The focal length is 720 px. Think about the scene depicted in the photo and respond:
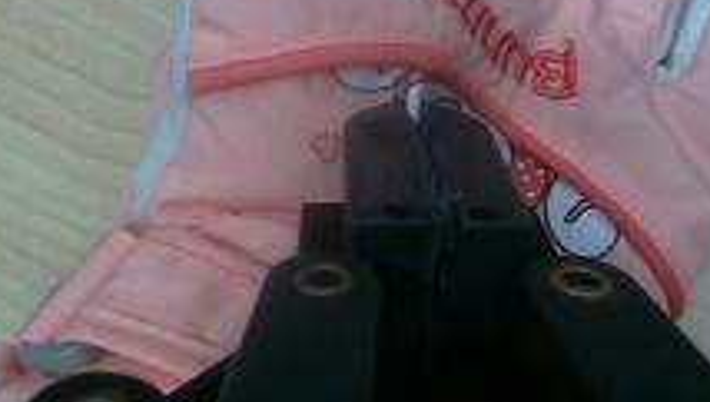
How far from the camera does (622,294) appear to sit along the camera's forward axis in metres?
0.073

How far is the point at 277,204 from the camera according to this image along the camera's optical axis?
0.397 feet

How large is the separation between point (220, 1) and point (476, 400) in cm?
7.7

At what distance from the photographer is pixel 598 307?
0.070m

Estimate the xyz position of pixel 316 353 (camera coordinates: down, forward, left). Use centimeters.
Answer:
(1.3, 6.3, 0.3)

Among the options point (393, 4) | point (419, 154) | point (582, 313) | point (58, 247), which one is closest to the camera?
point (582, 313)

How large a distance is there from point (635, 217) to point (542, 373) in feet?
0.170

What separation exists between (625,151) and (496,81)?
0.077ft

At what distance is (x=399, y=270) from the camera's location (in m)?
0.081

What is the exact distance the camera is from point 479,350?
0.082m

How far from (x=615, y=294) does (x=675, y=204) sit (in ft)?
0.171

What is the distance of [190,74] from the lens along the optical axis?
12.1cm

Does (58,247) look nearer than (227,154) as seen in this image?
No

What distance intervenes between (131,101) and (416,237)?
0.134m

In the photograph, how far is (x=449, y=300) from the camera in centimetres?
8.0

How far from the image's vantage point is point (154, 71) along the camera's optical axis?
0.619 ft

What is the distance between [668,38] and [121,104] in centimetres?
13.6

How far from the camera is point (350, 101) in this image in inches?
4.70

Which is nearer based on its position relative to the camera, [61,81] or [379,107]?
[379,107]

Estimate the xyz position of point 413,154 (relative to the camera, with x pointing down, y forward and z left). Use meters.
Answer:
(-0.006, 0.095, -0.008)

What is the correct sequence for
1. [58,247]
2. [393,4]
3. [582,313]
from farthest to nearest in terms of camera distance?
[58,247] → [393,4] → [582,313]

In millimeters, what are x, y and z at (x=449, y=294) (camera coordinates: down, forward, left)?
(10, 80, -10)
